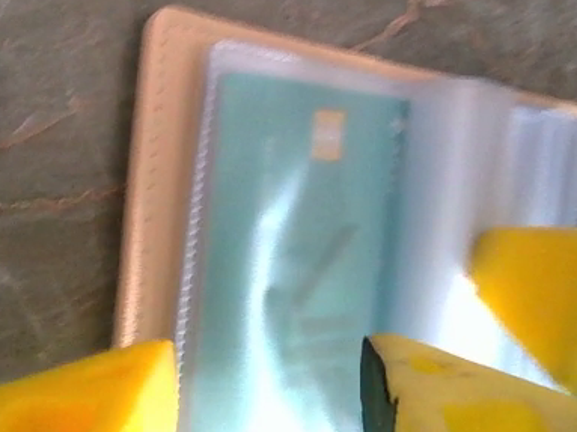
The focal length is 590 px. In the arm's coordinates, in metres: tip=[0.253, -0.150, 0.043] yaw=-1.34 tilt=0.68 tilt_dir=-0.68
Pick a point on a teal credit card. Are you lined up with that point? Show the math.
Teal credit card: at (302, 238)
Spot straight below the gripper: (188, 315)
Gap right in the image ≈ 0.026 m
Gap up in the image ≈ 0.013 m
Image right, in the arm's axes = (cos(yaw), sin(yaw)) = (cos(-1.34), sin(-1.34)) = (0.229, -0.973)
Image up, in the arm's axes = (-sin(yaw), cos(yaw)) = (0.973, 0.229)
Move = gap right × image right + gap up × image up = 0.026 × (0.229, -0.973) + 0.013 × (0.973, 0.229) = (0.019, -0.022) m
New position = tip + move = (0.253, -0.150) + (0.019, -0.022) = (0.272, -0.172) m
Distance to move = √(0.019² + (-0.022)²) = 0.029 m
Lined up (within 0.02 m)? 0.029 ≥ 0.02, so no
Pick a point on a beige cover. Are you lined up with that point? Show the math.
Beige cover: at (160, 176)
Spot straight below the gripper: (188, 315)
Gap right in the image ≈ -0.005 m
Gap up in the image ≈ 0.029 m
Image right, in the arm's axes = (cos(yaw), sin(yaw)) = (cos(-1.34), sin(-1.34)) = (0.229, -0.973)
Image up, in the arm's axes = (-sin(yaw), cos(yaw)) = (0.973, 0.229)
Move = gap right × image right + gap up × image up = -0.005 × (0.229, -0.973) + 0.029 × (0.973, 0.229) = (0.027, 0.012) m
New position = tip + move = (0.253, -0.150) + (0.027, 0.012) = (0.280, -0.138) m
Distance to move = √(0.027² + 0.012²) = 0.030 m
Lined up (within 0.02 m)? 0.030 ≥ 0.02, so no
